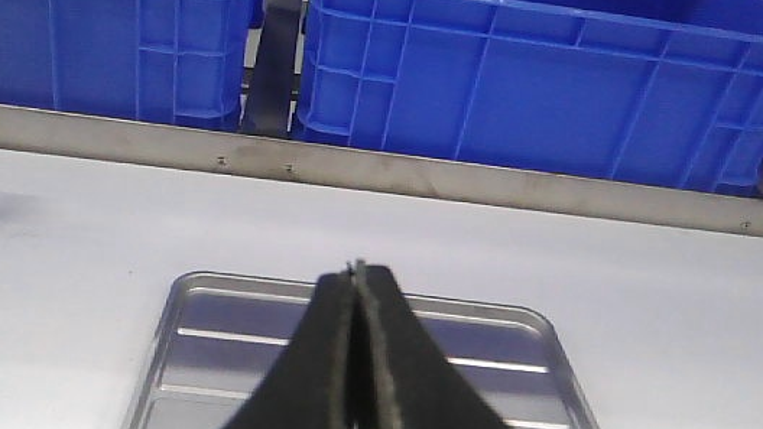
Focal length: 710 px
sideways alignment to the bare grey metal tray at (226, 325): 7.2 cm left
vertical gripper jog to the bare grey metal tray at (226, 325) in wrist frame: 18.1 cm down
